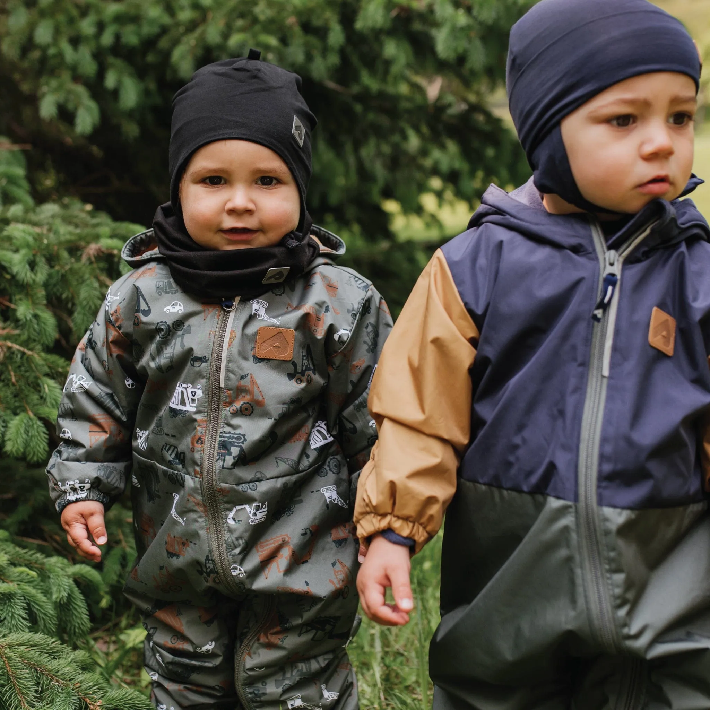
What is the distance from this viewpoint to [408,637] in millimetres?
3061

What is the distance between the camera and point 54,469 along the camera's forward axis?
2244 mm

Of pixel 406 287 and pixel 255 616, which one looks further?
pixel 406 287

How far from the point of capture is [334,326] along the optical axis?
2168 mm

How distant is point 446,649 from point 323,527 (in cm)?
49

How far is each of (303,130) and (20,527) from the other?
5.84 feet

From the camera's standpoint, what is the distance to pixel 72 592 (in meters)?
2.56

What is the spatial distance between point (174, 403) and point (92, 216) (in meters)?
1.64

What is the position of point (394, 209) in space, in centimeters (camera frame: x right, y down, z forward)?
(36, -133, 759)

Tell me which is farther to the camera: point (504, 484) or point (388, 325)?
point (388, 325)

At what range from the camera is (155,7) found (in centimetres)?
356

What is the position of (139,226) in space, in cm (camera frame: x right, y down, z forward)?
(-83, -50, 320)

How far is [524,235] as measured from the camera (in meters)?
1.82

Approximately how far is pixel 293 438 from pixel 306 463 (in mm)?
79

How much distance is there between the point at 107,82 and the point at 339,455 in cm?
217

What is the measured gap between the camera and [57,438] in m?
2.89

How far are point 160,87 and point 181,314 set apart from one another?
90.4 inches

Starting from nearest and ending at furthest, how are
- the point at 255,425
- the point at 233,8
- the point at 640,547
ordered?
the point at 640,547 < the point at 255,425 < the point at 233,8

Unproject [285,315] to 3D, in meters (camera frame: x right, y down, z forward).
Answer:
(-0.18, -0.10, 2.14)

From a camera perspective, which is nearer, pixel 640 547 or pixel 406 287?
pixel 640 547

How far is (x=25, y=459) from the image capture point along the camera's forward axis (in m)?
3.16

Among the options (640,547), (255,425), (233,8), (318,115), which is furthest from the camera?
(318,115)

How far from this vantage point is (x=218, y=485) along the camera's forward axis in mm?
2105
